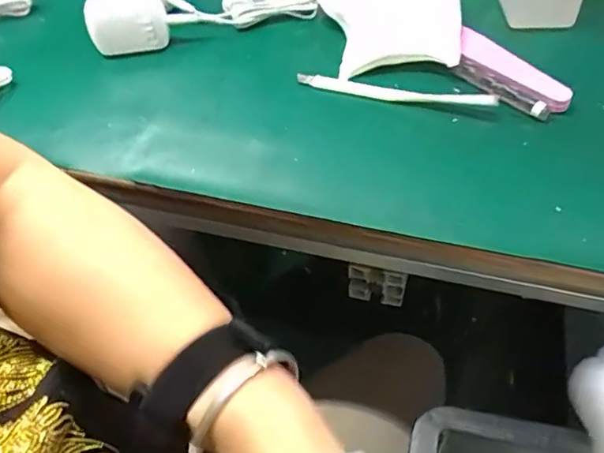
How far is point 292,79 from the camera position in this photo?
0.415 meters

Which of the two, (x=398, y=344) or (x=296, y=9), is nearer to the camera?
(x=296, y=9)

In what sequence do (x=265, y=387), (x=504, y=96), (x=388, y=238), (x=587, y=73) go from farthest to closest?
1. (x=587, y=73)
2. (x=504, y=96)
3. (x=388, y=238)
4. (x=265, y=387)

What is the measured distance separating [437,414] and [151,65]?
1.174 ft

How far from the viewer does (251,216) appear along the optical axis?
1.123 ft

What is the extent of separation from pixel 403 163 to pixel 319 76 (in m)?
0.095

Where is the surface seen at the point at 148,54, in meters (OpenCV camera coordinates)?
(-0.129, -0.146, 0.453)

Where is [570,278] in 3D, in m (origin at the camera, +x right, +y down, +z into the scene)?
(0.159, 0.031, 0.312)

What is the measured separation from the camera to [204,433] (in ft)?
0.763

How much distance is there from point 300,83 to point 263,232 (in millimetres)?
124

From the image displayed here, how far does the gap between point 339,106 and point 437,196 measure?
113mm

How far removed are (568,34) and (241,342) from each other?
1.253 feet

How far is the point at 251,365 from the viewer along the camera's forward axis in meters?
0.239

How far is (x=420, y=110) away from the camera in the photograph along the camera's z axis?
0.378 meters

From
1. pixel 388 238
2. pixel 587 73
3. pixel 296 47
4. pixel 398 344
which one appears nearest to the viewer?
pixel 388 238

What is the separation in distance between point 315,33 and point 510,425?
325 mm

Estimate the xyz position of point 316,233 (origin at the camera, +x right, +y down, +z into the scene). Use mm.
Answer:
(9, 4, 344)

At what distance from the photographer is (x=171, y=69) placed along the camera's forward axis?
452mm

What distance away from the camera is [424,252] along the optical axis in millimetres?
326

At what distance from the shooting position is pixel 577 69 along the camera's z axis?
0.472m

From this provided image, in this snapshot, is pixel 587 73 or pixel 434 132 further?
pixel 587 73

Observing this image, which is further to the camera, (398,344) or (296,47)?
(398,344)

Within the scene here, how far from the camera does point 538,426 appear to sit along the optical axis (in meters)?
0.352
